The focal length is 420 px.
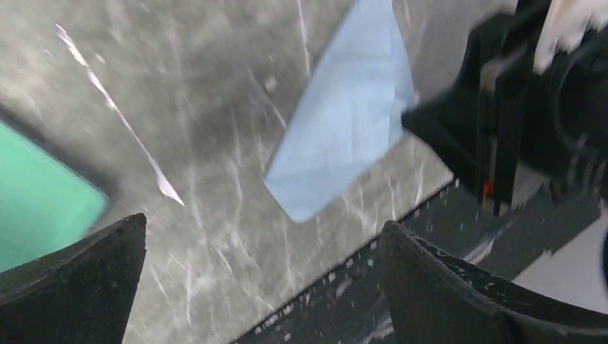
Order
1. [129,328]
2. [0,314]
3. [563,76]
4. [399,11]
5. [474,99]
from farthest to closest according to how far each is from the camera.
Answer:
1. [399,11]
2. [129,328]
3. [474,99]
4. [563,76]
5. [0,314]

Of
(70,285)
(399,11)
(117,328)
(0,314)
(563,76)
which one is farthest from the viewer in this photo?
(399,11)

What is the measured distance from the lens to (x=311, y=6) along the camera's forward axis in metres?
0.257

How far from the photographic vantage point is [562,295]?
1.236 feet

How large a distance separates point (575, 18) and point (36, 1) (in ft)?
0.796

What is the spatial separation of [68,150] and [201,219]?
0.085 m

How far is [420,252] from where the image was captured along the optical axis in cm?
10.9

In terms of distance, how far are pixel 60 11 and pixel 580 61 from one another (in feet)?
0.793

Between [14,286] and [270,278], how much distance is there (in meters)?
0.211

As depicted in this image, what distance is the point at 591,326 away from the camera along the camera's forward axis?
6.1 centimetres

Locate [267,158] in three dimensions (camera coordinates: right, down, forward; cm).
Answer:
(-2.3, -0.8, 26.5)

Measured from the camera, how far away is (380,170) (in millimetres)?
300

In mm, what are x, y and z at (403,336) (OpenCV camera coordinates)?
(28, 47, 120)

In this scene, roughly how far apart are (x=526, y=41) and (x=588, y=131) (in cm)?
4.3

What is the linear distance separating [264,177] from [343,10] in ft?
0.381

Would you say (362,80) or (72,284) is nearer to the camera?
(72,284)

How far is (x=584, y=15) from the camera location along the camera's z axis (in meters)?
0.171

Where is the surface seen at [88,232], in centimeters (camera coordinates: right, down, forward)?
(-12.0, 3.4, 22.6)

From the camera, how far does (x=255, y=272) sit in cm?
27.7

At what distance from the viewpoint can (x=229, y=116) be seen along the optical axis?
0.251 metres

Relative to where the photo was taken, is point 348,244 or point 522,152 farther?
point 348,244

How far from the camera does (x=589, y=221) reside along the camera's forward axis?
39.6 centimetres
